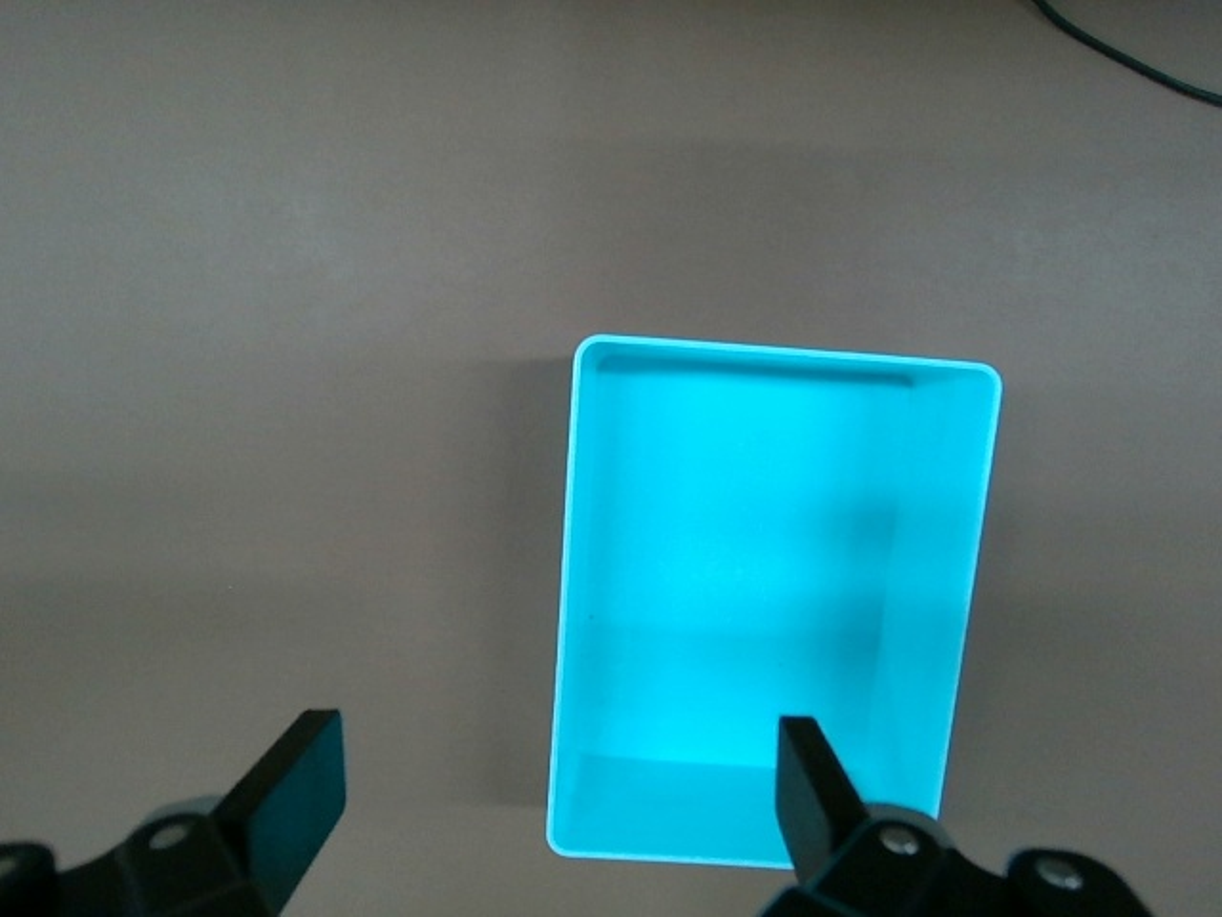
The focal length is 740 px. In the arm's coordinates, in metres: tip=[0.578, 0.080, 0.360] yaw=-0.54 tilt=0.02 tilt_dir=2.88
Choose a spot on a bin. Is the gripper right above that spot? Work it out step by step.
Bin: pixel (774, 602)
Spot straight below the gripper: (605, 483)
Offset right in the image ≈ 0.121 m
Offset up in the image ≈ -0.089 m
Image right, in the arm's axes = (cos(yaw), sin(yaw)) = (cos(-0.54), sin(-0.54)) = (0.858, -0.514)
Image up, in the arm's axes = (-sin(yaw), cos(yaw)) = (0.514, 0.858)
Move = offset right * image right + offset up * image up = 0.121 * (0.858, -0.514) + (-0.089) * (0.514, 0.858) = (0.058, -0.139) m
Goal = tip + move = (0.578, 0.080) + (0.058, -0.139) = (0.636, -0.059) m
Distance to move = sqrt(0.058^2 + (-0.139)^2) = 0.151 m
Lined up (within 0.02 m)? 0.151 >= 0.02, so no
